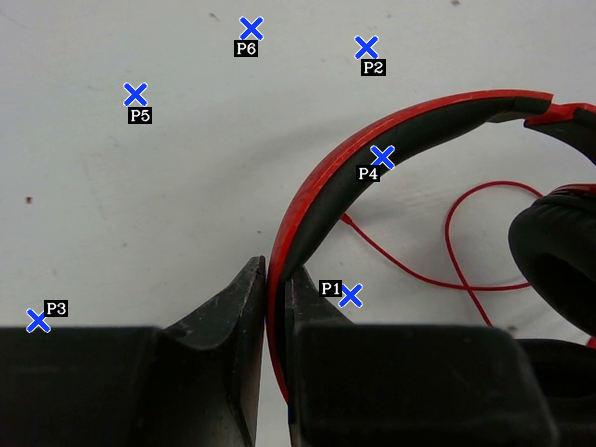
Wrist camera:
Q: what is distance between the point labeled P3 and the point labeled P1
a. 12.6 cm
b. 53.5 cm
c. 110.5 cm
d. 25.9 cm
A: d.
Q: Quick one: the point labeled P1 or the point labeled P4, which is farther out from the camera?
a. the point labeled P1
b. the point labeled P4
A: a.
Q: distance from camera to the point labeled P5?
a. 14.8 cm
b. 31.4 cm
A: b.
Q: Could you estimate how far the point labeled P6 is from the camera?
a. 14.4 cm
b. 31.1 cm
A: b.
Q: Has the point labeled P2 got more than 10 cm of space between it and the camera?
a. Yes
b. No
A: a.
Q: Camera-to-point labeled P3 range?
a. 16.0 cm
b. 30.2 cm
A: b.
